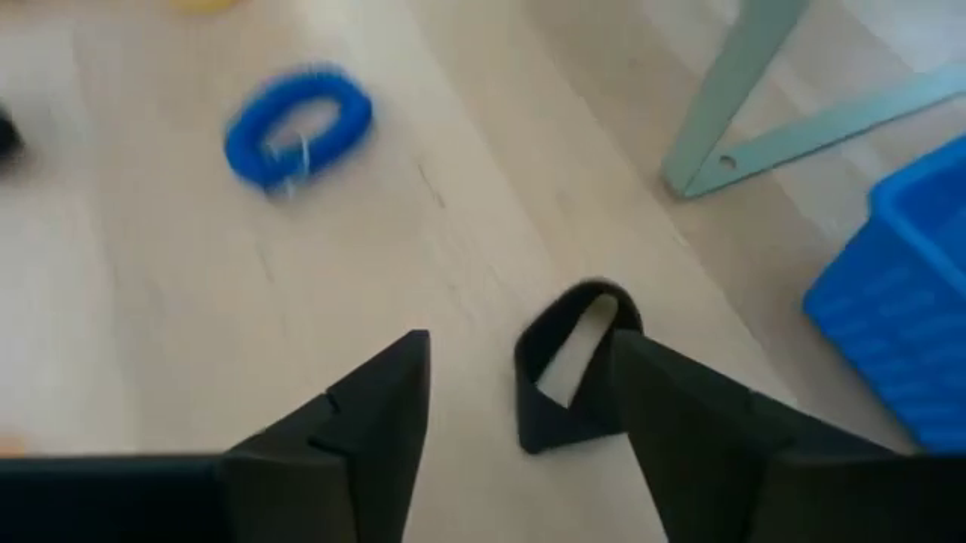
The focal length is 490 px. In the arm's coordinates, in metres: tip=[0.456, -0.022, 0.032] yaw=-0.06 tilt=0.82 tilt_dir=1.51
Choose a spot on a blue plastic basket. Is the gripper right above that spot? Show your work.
Blue plastic basket: pixel (906, 294)
Spot straight below the gripper: (517, 391)
Error right in the picture ≈ 0.092 m
Error up in the picture ≈ 0.015 m
Picture right, in the arm's axes = (cos(yaw), sin(yaw)) = (cos(-0.06), sin(-0.06)) = (0.998, -0.060)
Picture up, in the arm's axes = (-sin(yaw), cos(yaw)) = (0.060, 0.998)
Move = error right × picture right + error up × picture up = 0.092 × (0.998, -0.060) + 0.015 × (0.060, 0.998) = (0.093, 0.009) m
Target = tip + move = (0.456, -0.022) + (0.093, 0.009) = (0.549, -0.013) m
Length of the move = √(0.093² + 0.009²) = 0.093 m
Lined up (within 0.02 m)? 0.093 ≥ 0.02, so no
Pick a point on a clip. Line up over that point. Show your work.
Clip: pixel (571, 370)
Spot straight below the gripper: (517, 391)
Error right in the picture ≈ 0.018 m
Error up in the picture ≈ 0.008 m
Picture right, in the arm's axes = (cos(yaw), sin(yaw)) = (cos(-0.06), sin(-0.06)) = (0.998, -0.060)
Picture up, in the arm's axes = (-sin(yaw), cos(yaw)) = (0.060, 0.998)
Move = error right × picture right + error up × picture up = 0.018 × (0.998, -0.060) + 0.008 × (0.060, 0.998) = (0.018, 0.007) m
Target = tip + move = (0.456, -0.022) + (0.018, 0.007) = (0.474, -0.015) m
Length of the move = √(0.018² + 0.007²) = 0.019 m
Lined up before the move (within 0.02 m)? 0.019 < 0.02, so yes
